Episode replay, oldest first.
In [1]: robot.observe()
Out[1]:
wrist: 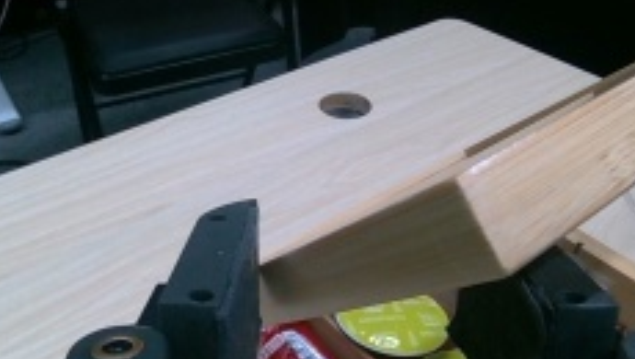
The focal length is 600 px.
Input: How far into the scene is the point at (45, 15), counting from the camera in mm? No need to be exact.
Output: about 2193 mm
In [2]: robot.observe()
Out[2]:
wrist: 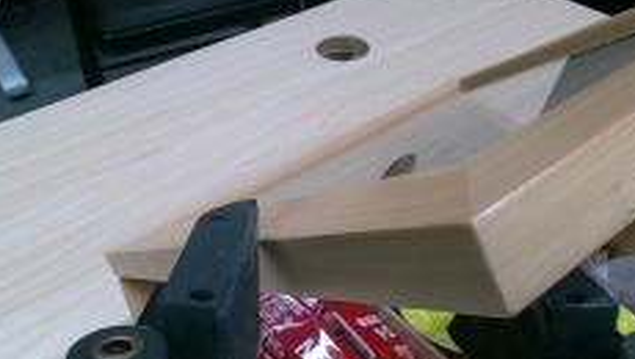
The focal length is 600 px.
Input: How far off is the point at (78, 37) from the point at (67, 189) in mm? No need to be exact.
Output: about 819 mm
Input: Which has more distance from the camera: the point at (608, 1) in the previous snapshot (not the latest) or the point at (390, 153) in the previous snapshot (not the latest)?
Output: the point at (608, 1) in the previous snapshot (not the latest)
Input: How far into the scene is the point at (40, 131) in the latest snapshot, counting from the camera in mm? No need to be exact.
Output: about 473 mm
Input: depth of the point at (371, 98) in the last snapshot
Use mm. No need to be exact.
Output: about 505 mm
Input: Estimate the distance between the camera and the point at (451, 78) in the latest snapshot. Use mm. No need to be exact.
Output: about 529 mm
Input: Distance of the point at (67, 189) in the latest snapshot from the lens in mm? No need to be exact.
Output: about 418 mm
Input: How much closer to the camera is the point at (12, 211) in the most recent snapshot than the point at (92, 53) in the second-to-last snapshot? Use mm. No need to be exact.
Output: 735 mm
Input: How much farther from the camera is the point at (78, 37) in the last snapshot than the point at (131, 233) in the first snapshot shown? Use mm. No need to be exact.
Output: 716 mm
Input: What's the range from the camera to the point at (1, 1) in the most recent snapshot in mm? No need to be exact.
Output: about 2005 mm
